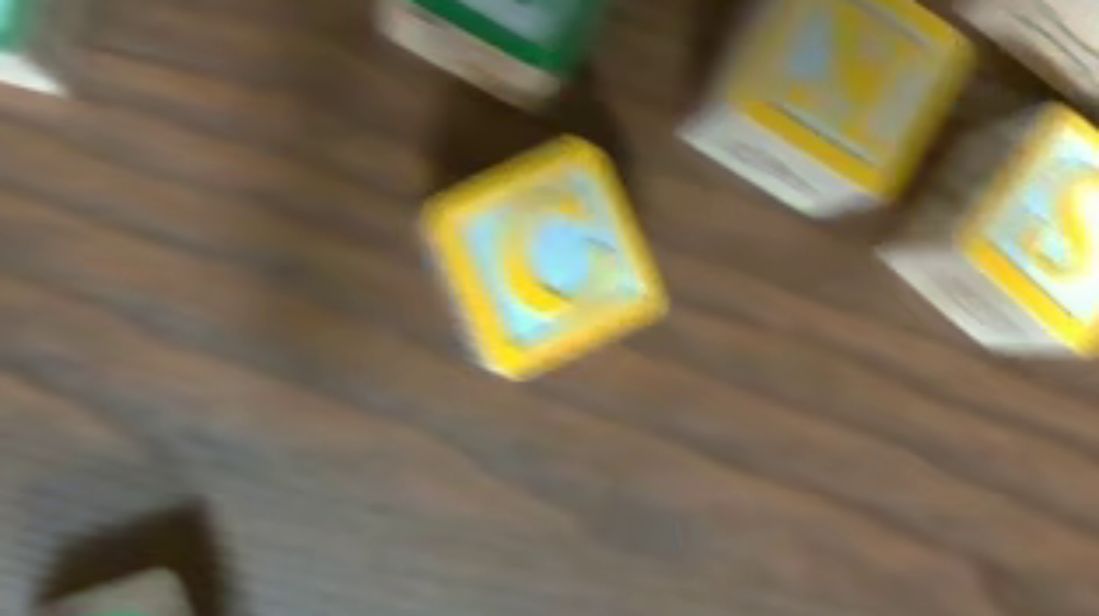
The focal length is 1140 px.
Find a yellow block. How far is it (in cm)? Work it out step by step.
Location: (537, 246)
Edges: (500, 169), (587, 353)
Apparent size = sqrt((587 - 500)^2 + (353 - 169)^2) = 204 px
Actual size: about 3.3 cm
Distance = focal length * actual size / apparent size = 1140 * 3.3 / 204 = 18.4 cm
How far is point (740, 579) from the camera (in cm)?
22.2
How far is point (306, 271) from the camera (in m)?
0.211
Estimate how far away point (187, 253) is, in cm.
20.9
